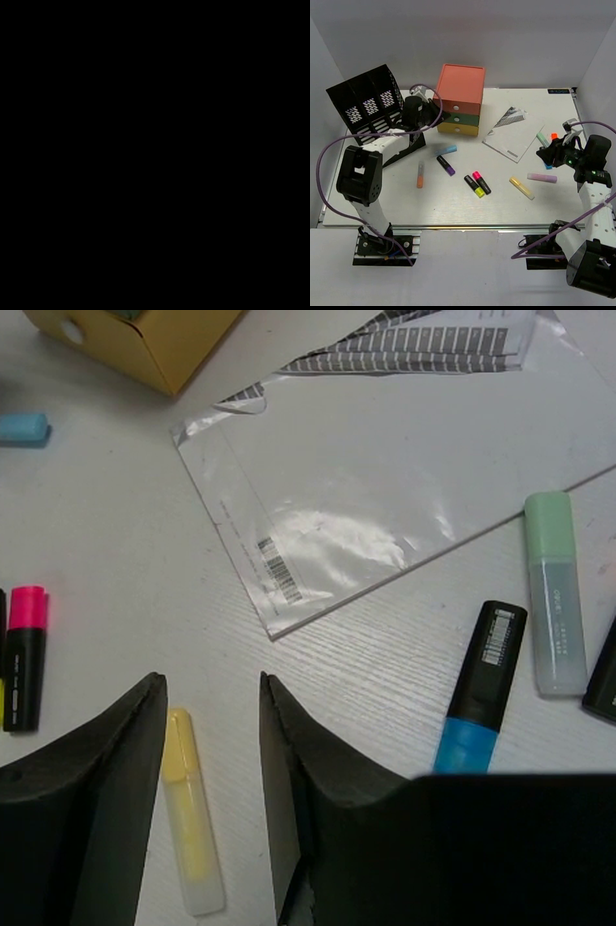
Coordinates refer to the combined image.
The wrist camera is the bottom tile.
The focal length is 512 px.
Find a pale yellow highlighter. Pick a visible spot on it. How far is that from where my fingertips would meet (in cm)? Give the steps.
Where the fingertips would meet: pixel (212, 687), depth ≈ 14.9 cm
Pale yellow highlighter: pixel (183, 811), depth ≈ 30.0 cm
Ahead = object depth - fingertip depth = 30.0 - 14.9 = 15.1 cm
Right of the fingertips ≈ -2.3 cm
Down from the fingertips ≈ 9.0 cm
Distance = √(ahead² + right² + down²) = √(15.1² + (-2.3)² + 9.0²) = 17.7 cm
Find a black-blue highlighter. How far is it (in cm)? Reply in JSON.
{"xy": [480, 688], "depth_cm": 27.6}
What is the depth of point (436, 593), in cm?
31.0
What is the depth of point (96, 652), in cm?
36.1
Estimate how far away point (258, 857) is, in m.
0.294
